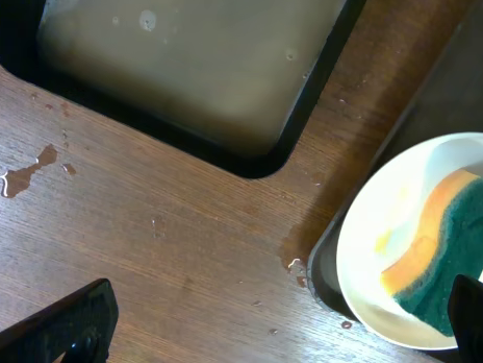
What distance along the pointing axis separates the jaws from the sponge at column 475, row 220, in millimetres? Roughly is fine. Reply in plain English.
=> Looking down the gripper's axis, the fingertips are behind the sponge at column 475, row 220 by 136 millimetres.
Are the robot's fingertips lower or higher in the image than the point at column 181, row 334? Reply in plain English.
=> In the image, the robot's fingertips appear higher than the point at column 181, row 334.
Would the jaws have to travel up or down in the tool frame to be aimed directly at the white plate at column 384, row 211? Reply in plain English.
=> In the end effector's frame, the vertical direction toward the white plate at column 384, row 211 is down.
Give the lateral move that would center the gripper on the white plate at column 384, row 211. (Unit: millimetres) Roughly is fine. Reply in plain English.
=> Relative to the jaws, the side-to-side position of the white plate at column 384, row 211 is 81 millimetres to the right.
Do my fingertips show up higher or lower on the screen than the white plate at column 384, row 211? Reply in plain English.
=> In the picture, the fingertips appear lower than the white plate at column 384, row 211.
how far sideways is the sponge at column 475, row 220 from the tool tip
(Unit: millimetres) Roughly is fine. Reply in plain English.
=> The side offset from the fingertips to the sponge at column 475, row 220 works out to 139 millimetres to the right.
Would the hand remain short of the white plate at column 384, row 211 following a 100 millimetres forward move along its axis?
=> yes
